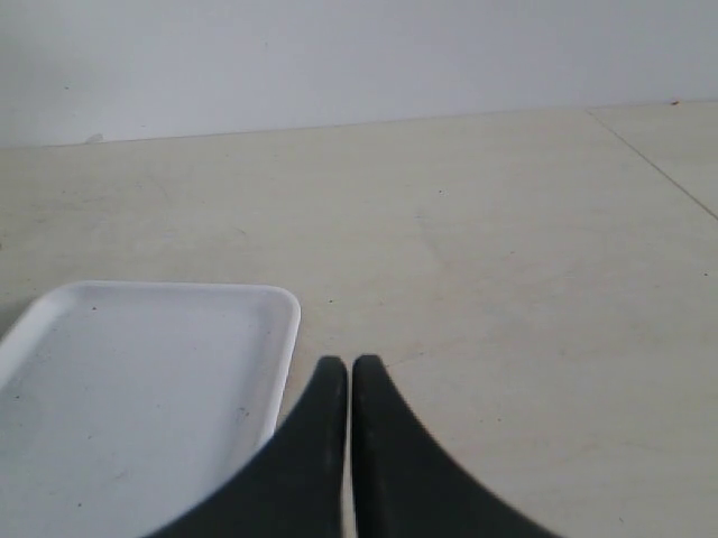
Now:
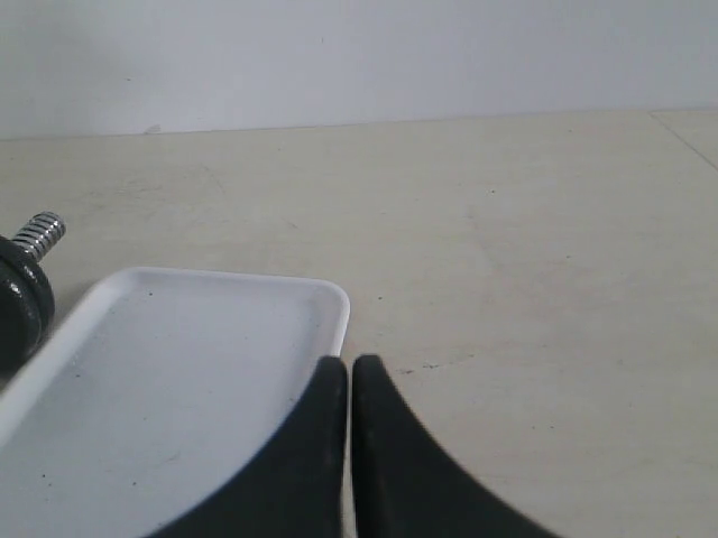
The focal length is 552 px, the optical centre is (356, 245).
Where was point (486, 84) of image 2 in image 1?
[431, 86]
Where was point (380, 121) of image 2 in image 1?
[329, 124]
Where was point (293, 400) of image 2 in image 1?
[244, 409]
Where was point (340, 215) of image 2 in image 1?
[290, 220]
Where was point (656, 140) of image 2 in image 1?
[594, 136]
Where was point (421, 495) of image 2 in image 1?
on the gripper
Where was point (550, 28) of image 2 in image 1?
[489, 30]
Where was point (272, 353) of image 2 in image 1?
[222, 363]
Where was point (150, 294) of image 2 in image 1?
[94, 308]
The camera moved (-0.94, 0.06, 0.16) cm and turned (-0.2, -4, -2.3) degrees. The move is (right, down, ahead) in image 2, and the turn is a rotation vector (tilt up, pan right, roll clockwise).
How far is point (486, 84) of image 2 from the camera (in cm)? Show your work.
In image 1: (431, 86)
Lens distortion: small
Corrected for the turn = (431, 86) rotated by (0.2, 4, 2.3) degrees = (477, 86)
Disparity in x = 477 - 486 = -9 px, too small to triangulate
Depth ≈ 63.8 cm
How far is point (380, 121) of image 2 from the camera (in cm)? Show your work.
In image 1: (329, 124)
Lens distortion: small
Corrected for the turn = (329, 124) rotated by (0.2, 4, 2.3) degrees = (372, 122)
Disparity in x = 372 - 380 = -8 px, too small to triangulate
Depth ≈ 66.3 cm
